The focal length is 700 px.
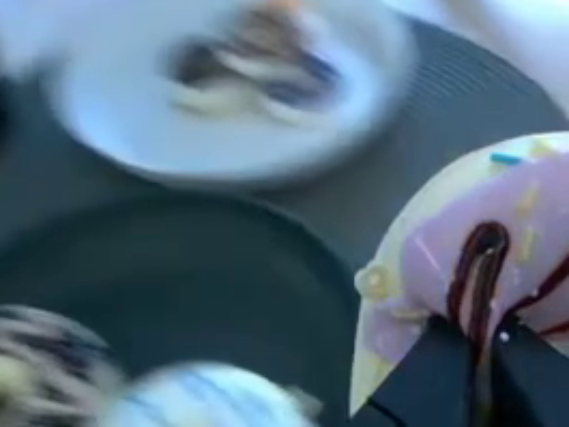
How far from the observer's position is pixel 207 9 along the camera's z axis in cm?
46.6

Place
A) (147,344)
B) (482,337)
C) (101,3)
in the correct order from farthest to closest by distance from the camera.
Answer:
(101,3), (147,344), (482,337)

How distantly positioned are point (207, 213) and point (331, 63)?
0.124 metres

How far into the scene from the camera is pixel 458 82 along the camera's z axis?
0.404 metres

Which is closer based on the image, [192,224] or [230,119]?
[192,224]

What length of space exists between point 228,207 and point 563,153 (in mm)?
242

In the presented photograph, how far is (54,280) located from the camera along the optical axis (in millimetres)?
334

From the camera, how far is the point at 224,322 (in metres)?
0.312

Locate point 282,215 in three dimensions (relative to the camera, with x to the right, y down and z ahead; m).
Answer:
(0.000, 0.001, 0.316)

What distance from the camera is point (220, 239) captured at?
13.12 inches

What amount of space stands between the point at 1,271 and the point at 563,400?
11.78 inches

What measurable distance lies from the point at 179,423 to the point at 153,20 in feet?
0.953

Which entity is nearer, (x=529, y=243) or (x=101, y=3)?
(x=529, y=243)

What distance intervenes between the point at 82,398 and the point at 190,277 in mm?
80

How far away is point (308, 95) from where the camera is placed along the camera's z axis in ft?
1.267

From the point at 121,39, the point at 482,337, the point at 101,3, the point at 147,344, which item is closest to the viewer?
the point at 482,337

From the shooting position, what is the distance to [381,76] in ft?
1.276

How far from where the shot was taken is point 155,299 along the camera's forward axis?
0.326m

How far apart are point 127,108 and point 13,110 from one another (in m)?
0.072

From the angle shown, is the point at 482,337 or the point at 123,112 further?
the point at 123,112

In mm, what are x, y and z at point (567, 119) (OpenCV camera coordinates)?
(158, -53, 370)

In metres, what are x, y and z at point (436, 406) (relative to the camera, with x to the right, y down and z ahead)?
(0.016, 0.021, 0.072)

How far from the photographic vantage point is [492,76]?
0.403 metres
